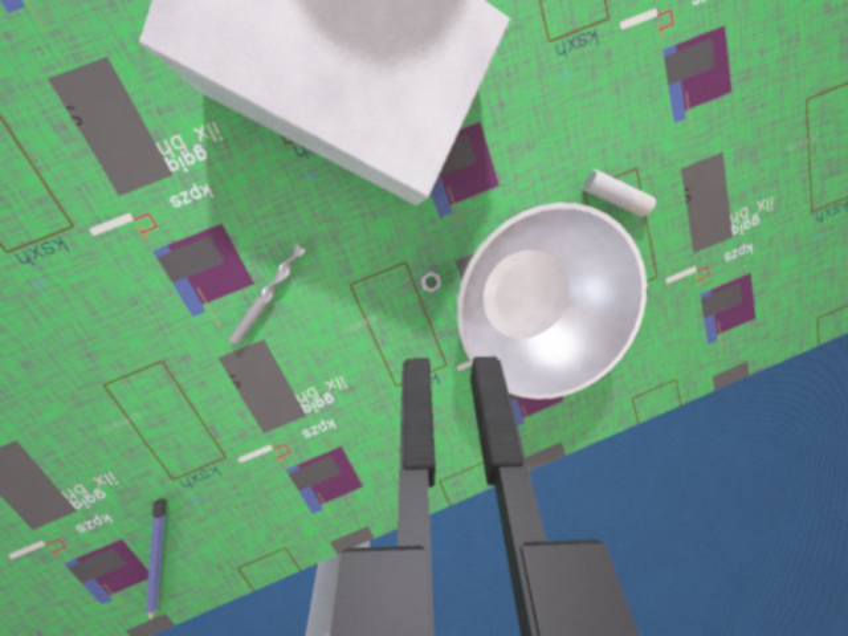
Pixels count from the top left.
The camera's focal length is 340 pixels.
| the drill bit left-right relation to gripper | left |
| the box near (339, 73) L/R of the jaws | left |
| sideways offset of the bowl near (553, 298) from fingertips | 0.09 m right |
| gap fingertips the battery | 0.20 m |
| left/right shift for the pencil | 0.21 m left |
